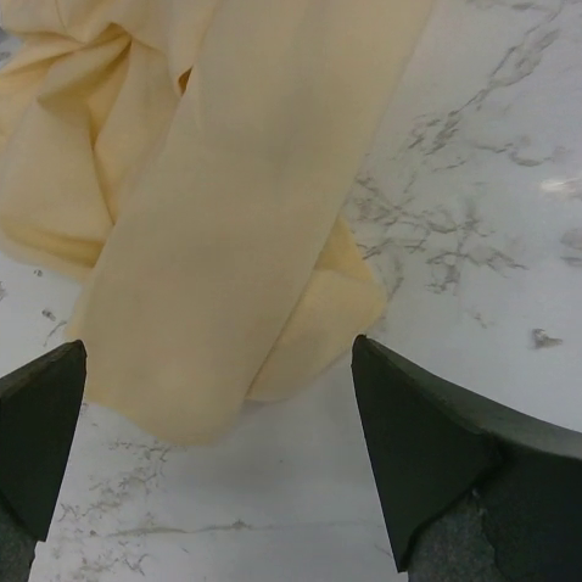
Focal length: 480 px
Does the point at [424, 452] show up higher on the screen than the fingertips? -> no
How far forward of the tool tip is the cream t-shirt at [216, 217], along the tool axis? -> about 4.8 cm
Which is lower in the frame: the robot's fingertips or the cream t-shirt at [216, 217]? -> the robot's fingertips
